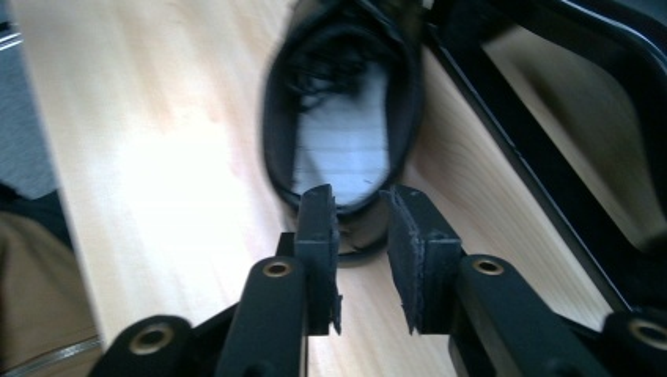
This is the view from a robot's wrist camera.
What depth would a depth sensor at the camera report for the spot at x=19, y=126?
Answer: 101.2cm
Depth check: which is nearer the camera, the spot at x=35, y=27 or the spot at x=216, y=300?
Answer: the spot at x=216, y=300
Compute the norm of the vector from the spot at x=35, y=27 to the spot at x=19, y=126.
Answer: 97.8cm
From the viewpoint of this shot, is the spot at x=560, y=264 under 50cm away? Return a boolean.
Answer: true
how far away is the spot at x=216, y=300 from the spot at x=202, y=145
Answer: 11.6cm
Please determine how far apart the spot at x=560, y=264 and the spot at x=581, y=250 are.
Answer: 1.6cm
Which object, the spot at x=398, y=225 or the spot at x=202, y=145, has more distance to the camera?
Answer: the spot at x=202, y=145
